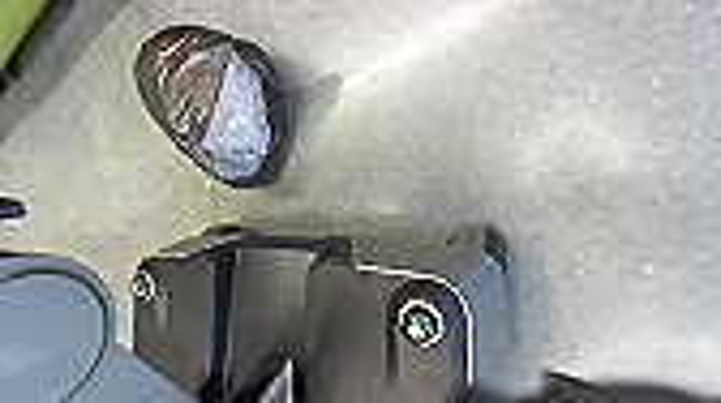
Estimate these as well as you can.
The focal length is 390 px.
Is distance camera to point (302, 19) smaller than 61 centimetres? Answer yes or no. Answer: no
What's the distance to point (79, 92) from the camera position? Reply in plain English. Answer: I'd estimate 126.7 centimetres.
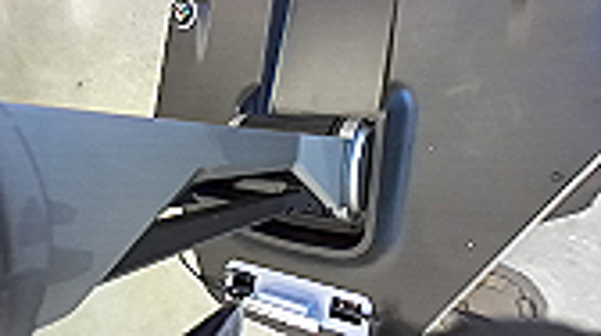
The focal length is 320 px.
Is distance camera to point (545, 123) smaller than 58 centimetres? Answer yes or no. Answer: yes
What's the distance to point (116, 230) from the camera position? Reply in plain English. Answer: I'd estimate 13.0 centimetres.
